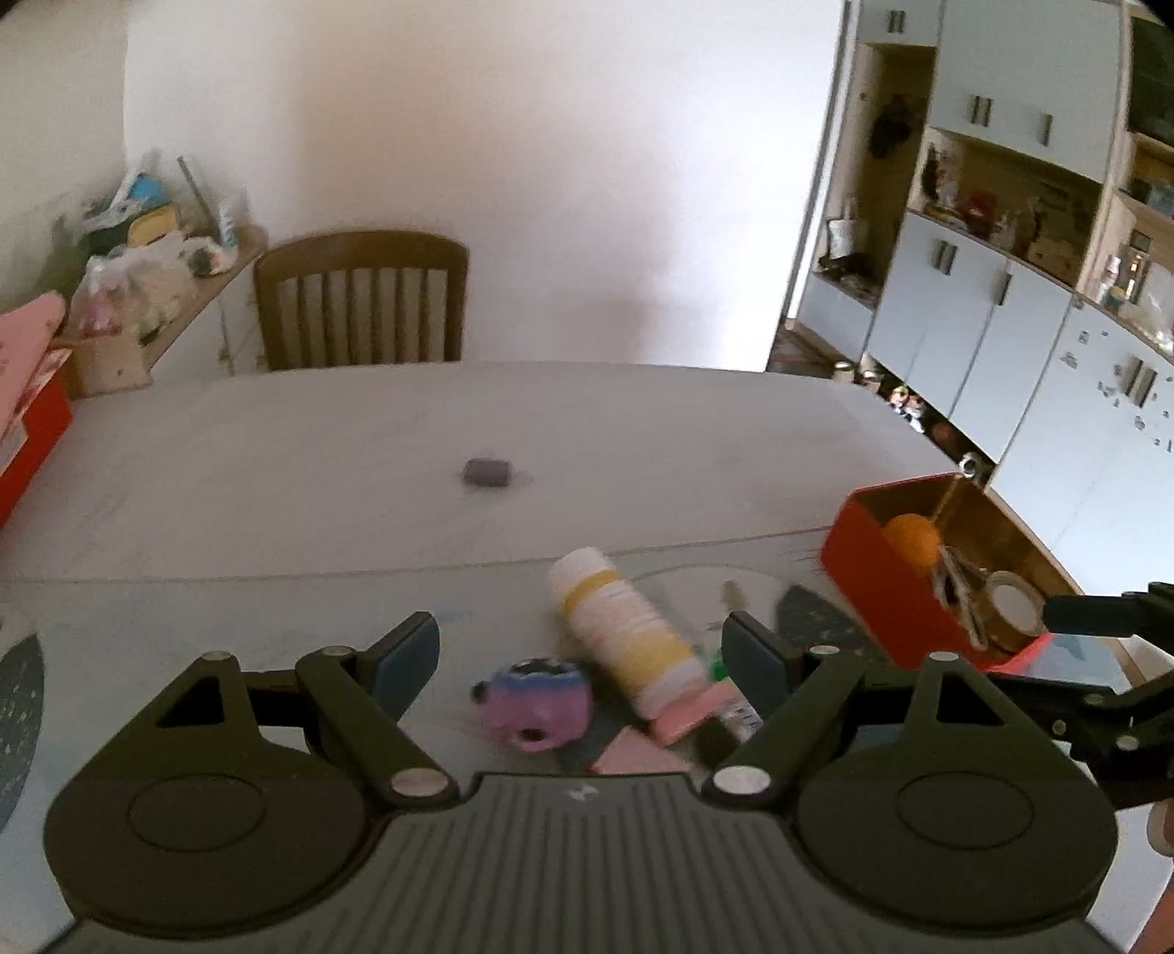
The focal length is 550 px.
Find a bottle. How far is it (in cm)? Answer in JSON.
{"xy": [623, 630], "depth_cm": 29.2}
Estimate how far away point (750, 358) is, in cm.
146.0
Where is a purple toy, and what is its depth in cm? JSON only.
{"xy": [536, 705], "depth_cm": 24.6}
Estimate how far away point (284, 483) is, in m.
0.411
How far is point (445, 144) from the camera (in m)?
0.941
